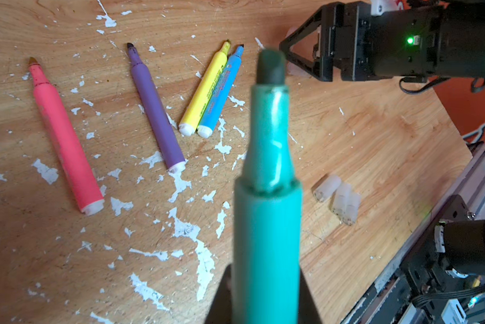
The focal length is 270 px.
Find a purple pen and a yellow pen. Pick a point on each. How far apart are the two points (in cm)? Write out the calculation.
Purple pen: pixel (172, 156), depth ≈ 22.9 cm
Yellow pen: pixel (193, 113), depth ≈ 25.2 cm
Offset in the image plane ≈ 3.8 cm
Depth offset = 25.2 − 22.9 = 2.3 cm
Straight-line distance = √(offset in the image plane² + depth offset²) = √(3.8² + 2.3²) = 4.4 cm
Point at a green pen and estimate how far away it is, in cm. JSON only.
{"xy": [267, 287], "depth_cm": 5.1}
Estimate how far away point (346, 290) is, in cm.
28.0
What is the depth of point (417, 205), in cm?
38.5
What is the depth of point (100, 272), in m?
0.19
